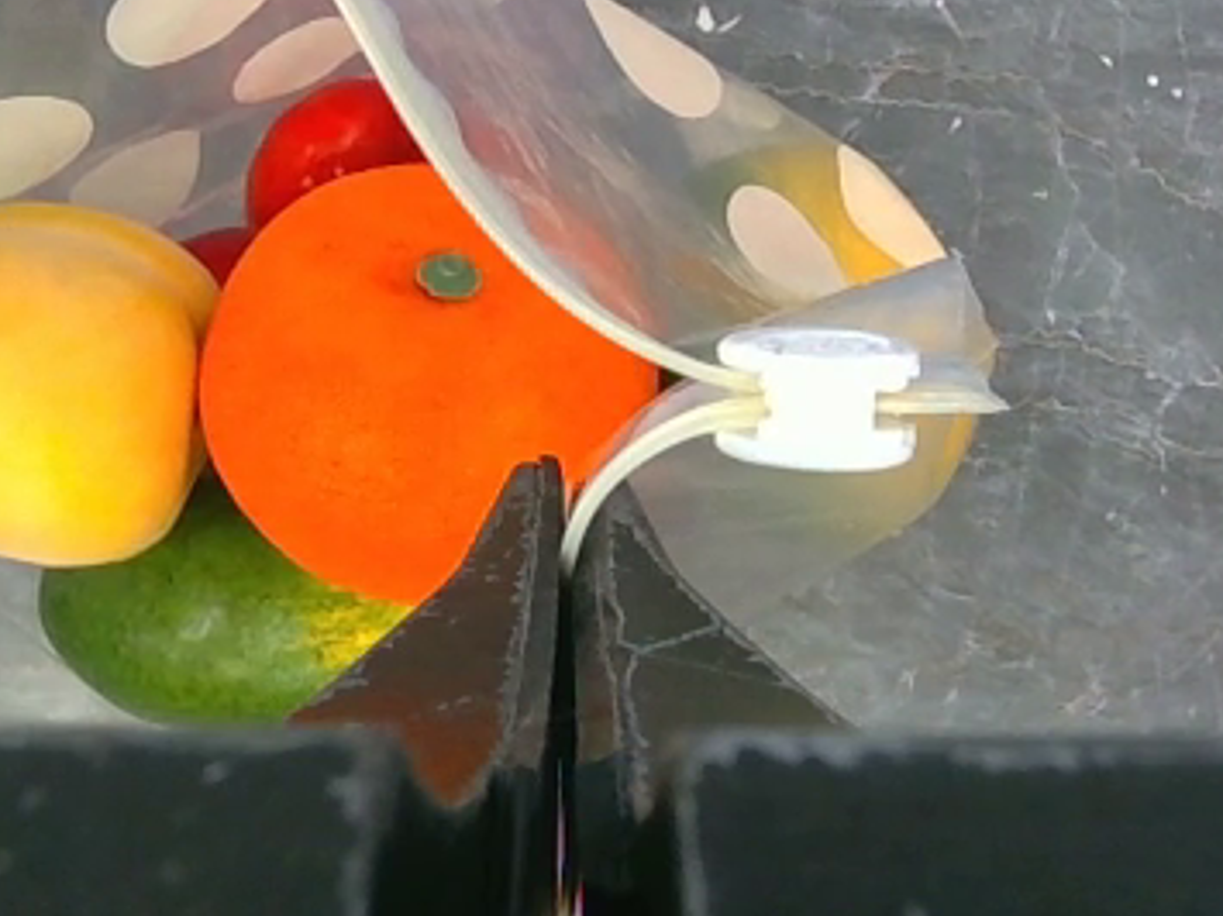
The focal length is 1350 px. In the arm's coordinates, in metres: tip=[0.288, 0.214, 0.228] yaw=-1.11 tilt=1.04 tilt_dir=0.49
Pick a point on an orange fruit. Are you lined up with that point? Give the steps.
Orange fruit: pixel (391, 366)
Where the gripper would land if lowered straight down: (617, 507)
Offset right in the image: about -0.031 m
Offset up in the image: about 0.019 m
Image right, in the arm's axes = (cos(yaw), sin(yaw)) = (cos(-1.11), sin(-1.11)) = (0.445, -0.896)
Image up, in the arm's axes = (-sin(yaw), cos(yaw)) = (0.896, 0.445)
Move = offset right * image right + offset up * image up = -0.031 * (0.445, -0.896) + 0.019 * (0.896, 0.445) = (0.003, 0.036) m
New position = tip + move = (0.288, 0.214) + (0.003, 0.036) = (0.291, 0.250) m
Length of the move = sqrt(0.003^2 + 0.036^2) = 0.036 m
Lined up (within 0.02 m)? 0.036 >= 0.02, so no
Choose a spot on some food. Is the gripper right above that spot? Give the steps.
Food: pixel (15, 373)
Where the gripper would land if lowered straight down: (617, 507)
Offset right in the image: about -0.089 m
Offset up in the image: about 0.019 m
Image right, in the arm's axes = (cos(yaw), sin(yaw)) = (cos(-1.11), sin(-1.11)) = (0.445, -0.896)
Image up, in the arm's axes = (-sin(yaw), cos(yaw)) = (0.896, 0.445)
Move = offset right * image right + offset up * image up = -0.089 * (0.445, -0.896) + 0.019 * (0.896, 0.445) = (-0.023, 0.088) m
New position = tip + move = (0.288, 0.214) + (-0.023, 0.088) = (0.265, 0.302) m
Length of the move = sqrt((-0.023)^2 + 0.088^2) = 0.091 m
Lined up (within 0.02 m)? 0.091 >= 0.02, so no
